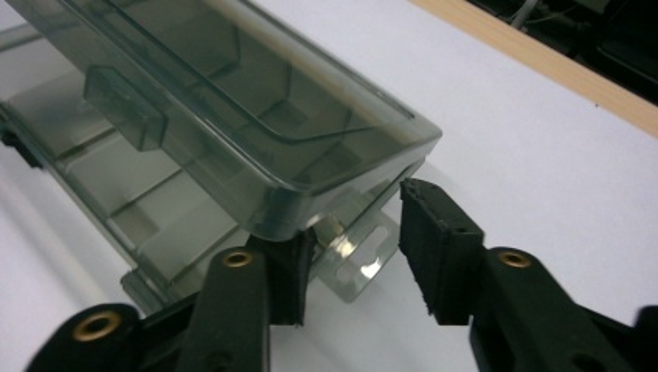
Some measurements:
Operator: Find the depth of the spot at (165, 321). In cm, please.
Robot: approx. 6.6 cm
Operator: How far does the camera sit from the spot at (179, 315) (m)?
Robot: approx. 0.068 m
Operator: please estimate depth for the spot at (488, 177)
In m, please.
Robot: approx. 0.218 m
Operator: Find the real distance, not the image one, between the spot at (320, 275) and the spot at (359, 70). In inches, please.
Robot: approx. 6.9 in
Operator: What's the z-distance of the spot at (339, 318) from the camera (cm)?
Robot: approx. 16.0 cm
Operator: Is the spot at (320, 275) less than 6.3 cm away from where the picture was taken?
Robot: nope
